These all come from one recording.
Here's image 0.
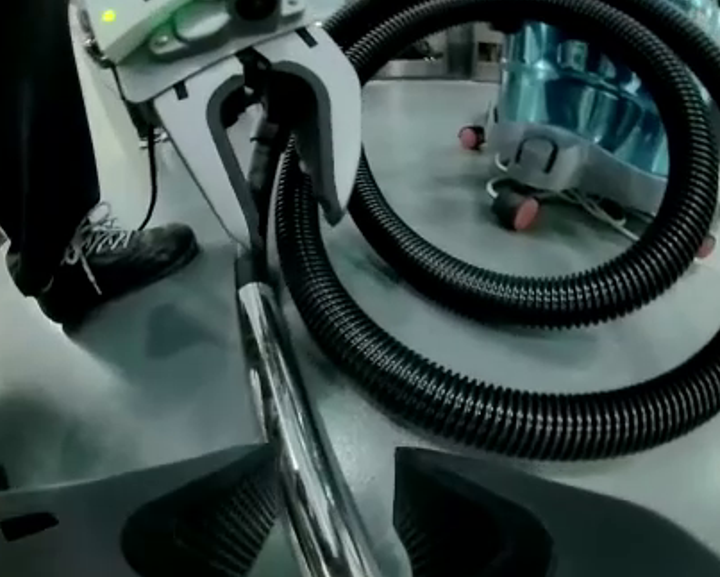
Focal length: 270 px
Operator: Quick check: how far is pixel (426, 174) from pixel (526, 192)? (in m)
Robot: 0.206 m
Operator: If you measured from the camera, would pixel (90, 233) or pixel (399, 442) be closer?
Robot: pixel (399, 442)
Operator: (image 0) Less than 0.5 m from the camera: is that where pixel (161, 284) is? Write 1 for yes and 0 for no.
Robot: 1
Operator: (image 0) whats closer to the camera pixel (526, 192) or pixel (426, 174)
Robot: pixel (526, 192)
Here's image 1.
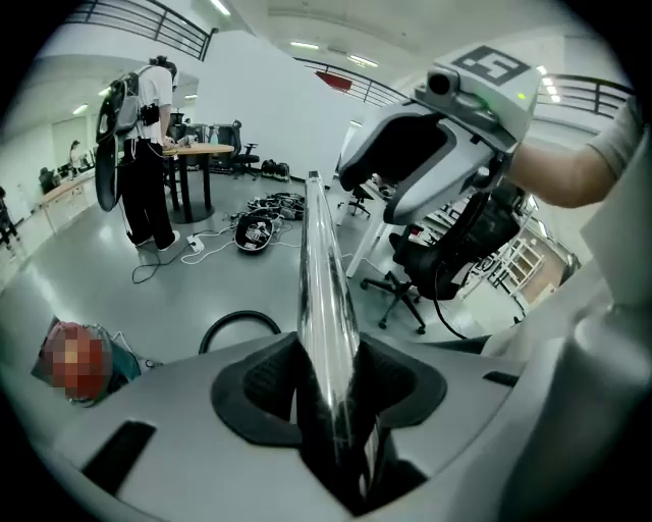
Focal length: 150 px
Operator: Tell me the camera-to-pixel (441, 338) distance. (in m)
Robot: 1.137 m
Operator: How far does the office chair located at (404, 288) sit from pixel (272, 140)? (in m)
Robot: 4.042 m
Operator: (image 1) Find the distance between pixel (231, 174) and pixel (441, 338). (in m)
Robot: 4.436 m
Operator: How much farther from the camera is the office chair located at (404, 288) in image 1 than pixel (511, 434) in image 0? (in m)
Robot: 1.075 m
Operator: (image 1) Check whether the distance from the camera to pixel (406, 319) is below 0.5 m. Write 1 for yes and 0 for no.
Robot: 0
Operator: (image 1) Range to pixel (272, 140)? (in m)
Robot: 3.033 m
